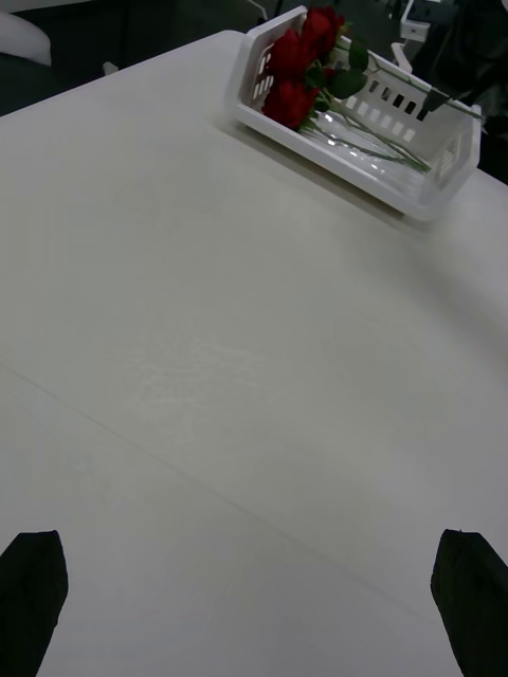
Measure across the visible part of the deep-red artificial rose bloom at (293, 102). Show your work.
Physical size ~ 6.8 cm
Edges: (270, 91), (309, 110)
Size in the image = sqrt((309 - 270)**2 + (110 - 91)**2) = 43 px
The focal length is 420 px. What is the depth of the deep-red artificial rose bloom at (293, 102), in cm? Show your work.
Distance = focal length * physical size / size in the image = 420 * 6.8 / 43 = 66.4 cm
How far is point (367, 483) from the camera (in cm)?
36.3
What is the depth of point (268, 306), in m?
0.447
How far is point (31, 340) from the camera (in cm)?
33.9
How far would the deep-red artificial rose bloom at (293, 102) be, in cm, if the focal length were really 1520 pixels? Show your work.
Distance = focal length * physical size / size in the image = 1520 * 6.8 / 43 = 240.4 cm
